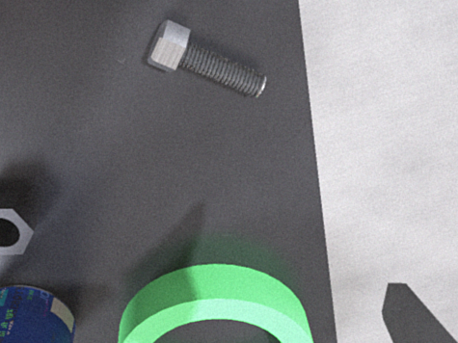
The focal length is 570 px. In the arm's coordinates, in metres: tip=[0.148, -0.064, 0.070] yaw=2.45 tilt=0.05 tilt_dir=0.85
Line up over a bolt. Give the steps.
Bolt: pixel (202, 60)
Going straight down, the gripper lands at: (157, 87)
Offset right in the image ≈ 0.016 m
Offset up in the image ≈ 0.015 m
Image right, in the arm's axes = (cos(yaw), sin(yaw)) = (cos(2.45), sin(2.45)) = (-0.770, 0.638)
Image up, in the arm's axes = (-sin(yaw), cos(yaw)) = (-0.638, -0.770)
Move = offset right × image right + offset up × image up = 0.016 × (-0.770, 0.638) + 0.015 × (-0.638, -0.770) = (-0.022, -0.001) m
New position = tip + move = (0.148, -0.064) + (-0.022, -0.001) = (0.126, -0.065) m
Distance to move = √((-0.022)² + (-0.001)²) = 0.022 m
Already lined up (within 0.02 m)? 0.022 ≥ 0.02, so no
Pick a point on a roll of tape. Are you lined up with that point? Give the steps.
Roll of tape: pixel (212, 301)
Going straight down, the gripper lands at: (157, 87)
Offset right in the image ≈ 0.022 m
Offset up in the image ≈ -0.095 m
Image right, in the arm's axes = (cos(yaw), sin(yaw)) = (cos(2.45), sin(2.45)) = (-0.770, 0.638)
Image up, in the arm's axes = (-sin(yaw), cos(yaw)) = (-0.638, -0.770)
Move = offset right × image right + offset up × image up = 0.022 × (-0.770, 0.638) + (-0.095) × (-0.638, -0.770) = (0.044, 0.087) m
New position = tip + move = (0.148, -0.064) + (0.044, 0.087) = (0.192, 0.023) m
Distance to move = √(0.044² + 0.087²) = 0.097 m
Lined up (within 0.02 m)? 0.097 ≥ 0.02, so no
